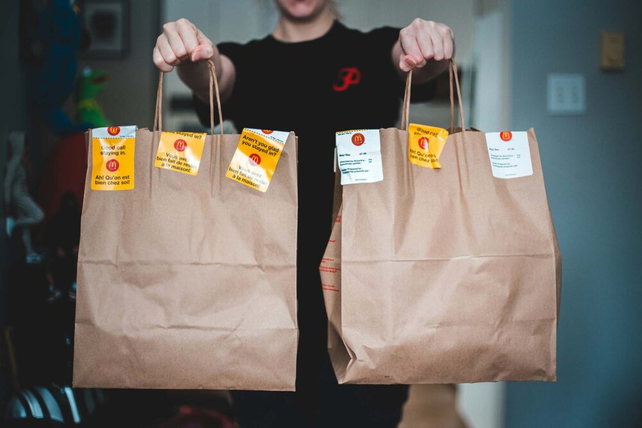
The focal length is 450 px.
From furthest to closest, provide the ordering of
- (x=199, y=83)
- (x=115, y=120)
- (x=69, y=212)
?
(x=115, y=120), (x=69, y=212), (x=199, y=83)

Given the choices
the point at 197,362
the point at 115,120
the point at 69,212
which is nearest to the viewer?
the point at 197,362

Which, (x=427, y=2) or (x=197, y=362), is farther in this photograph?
(x=427, y=2)

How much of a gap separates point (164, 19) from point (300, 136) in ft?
5.88

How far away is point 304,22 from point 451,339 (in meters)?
0.67

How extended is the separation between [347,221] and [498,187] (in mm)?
238

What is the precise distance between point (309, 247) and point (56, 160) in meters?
0.91

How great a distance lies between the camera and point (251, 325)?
2.17 feet

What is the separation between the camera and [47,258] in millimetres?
1221

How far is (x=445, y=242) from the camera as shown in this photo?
2.22 ft

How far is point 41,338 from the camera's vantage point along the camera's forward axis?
3.59 feet

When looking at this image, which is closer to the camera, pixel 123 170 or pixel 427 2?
pixel 123 170

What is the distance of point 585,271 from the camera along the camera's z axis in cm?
137

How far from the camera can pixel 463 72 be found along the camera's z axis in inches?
92.0

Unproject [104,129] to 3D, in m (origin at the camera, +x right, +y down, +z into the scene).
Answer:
(-0.33, -0.13, 0.68)

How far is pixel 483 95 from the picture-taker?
1.68 meters

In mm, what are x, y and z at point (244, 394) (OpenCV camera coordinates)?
(-148, 347, 874)

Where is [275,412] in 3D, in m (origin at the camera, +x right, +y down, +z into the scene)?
(-0.09, 0.37, 0.85)

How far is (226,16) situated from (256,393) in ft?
6.91

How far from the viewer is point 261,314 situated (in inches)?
26.1

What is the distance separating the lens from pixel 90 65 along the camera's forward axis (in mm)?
2066

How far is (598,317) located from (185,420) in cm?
127

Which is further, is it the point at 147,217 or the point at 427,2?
the point at 427,2
